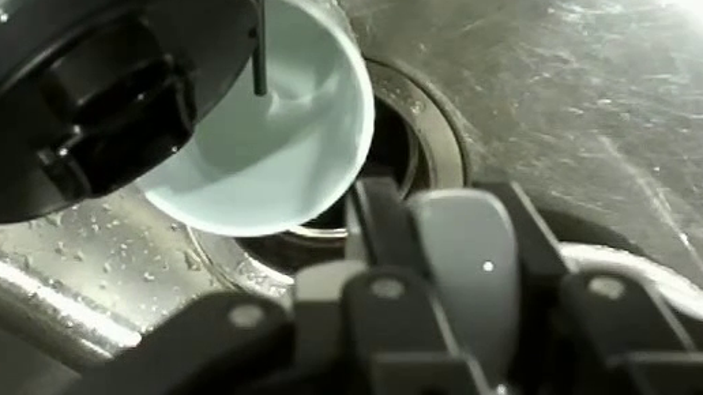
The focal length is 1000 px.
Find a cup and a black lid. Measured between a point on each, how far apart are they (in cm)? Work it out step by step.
Cup: pixel (266, 166), depth ≈ 37.0 cm
Black lid: pixel (67, 91), depth ≈ 22.2 cm
Gap in the image plane ≈ 4.8 cm
Depth gap = 37.0 − 22.2 = 14.8 cm
Straight-line distance = √(gap in the image plane² + depth gap²) = √(4.8² + 14.8²) = 15.6 cm
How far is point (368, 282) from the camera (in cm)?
13.0
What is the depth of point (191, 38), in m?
0.252
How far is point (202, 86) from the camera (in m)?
0.281
